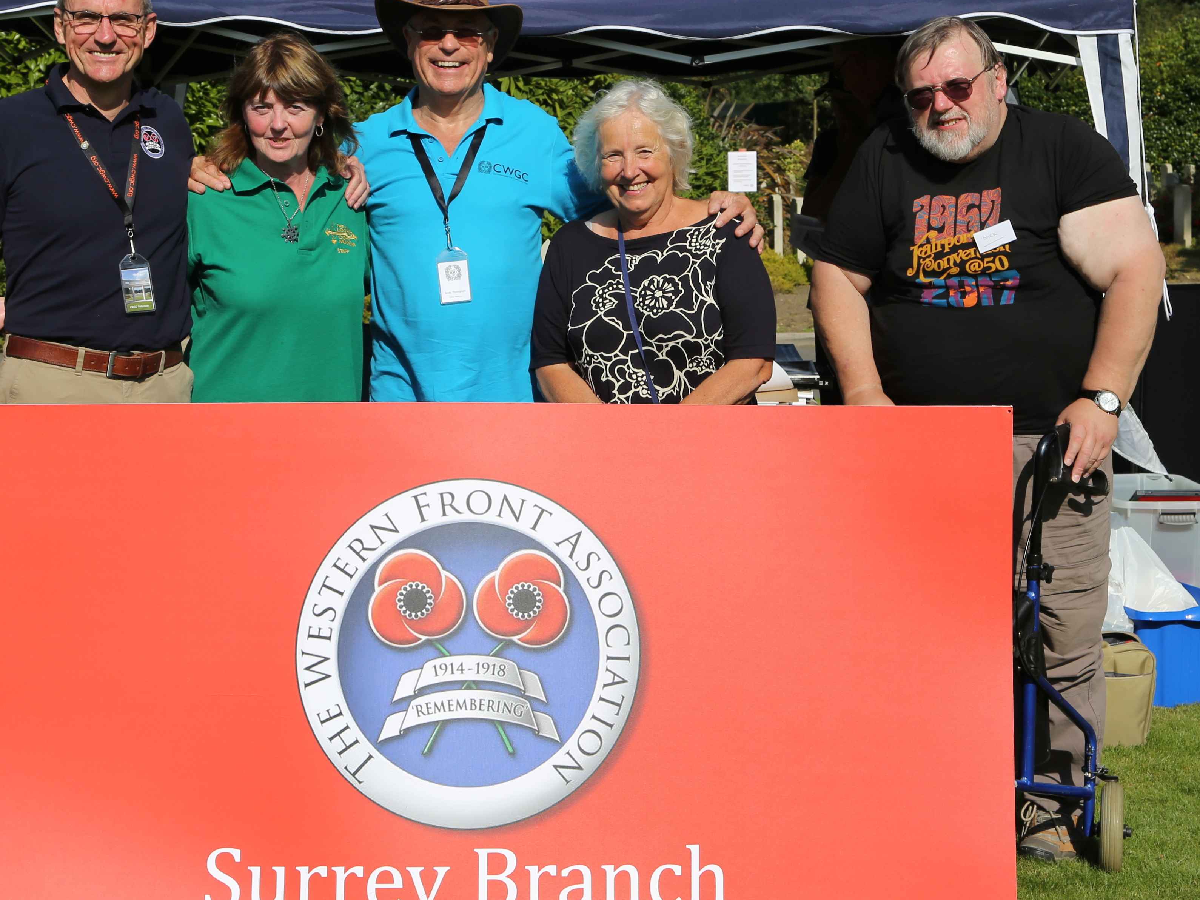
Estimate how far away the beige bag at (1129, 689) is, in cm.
403.1
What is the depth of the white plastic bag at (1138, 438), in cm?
520.7
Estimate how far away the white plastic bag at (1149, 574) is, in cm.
438.3
